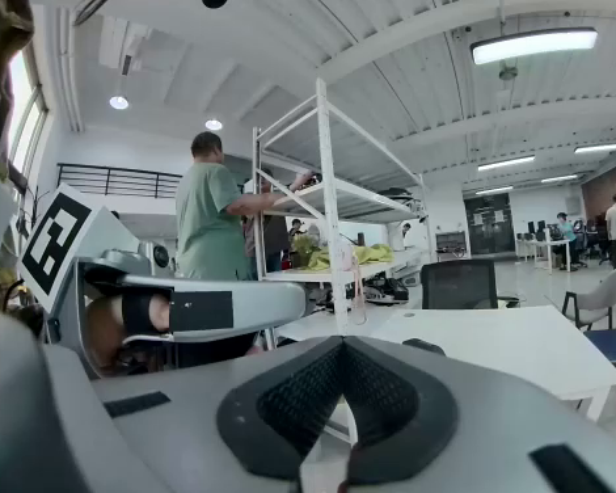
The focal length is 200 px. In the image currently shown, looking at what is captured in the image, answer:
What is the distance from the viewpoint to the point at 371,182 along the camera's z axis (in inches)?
83.87

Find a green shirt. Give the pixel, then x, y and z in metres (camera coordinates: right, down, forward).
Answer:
(212, 219), at (-0.530, -0.145, 1.066)

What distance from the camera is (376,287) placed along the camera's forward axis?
1675 mm

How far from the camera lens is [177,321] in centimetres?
9.1

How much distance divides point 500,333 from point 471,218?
559.5 cm

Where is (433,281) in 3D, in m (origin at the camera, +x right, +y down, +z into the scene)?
(0.843, 0.247, 1.169)

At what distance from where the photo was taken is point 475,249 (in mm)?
4335

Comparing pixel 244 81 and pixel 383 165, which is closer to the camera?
pixel 383 165

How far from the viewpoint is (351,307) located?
5.246 ft

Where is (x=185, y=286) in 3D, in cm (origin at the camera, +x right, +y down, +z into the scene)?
(-6.3, 2.1, 9.6)

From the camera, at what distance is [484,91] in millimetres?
1437

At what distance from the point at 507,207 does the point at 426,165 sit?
107.65 inches

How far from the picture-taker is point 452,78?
4.656 feet

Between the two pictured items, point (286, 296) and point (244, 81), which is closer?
point (286, 296)

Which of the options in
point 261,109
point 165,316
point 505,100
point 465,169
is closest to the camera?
point 165,316

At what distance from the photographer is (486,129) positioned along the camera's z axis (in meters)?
1.92

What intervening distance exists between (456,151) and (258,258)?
4.31 meters

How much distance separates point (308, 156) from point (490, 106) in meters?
2.79
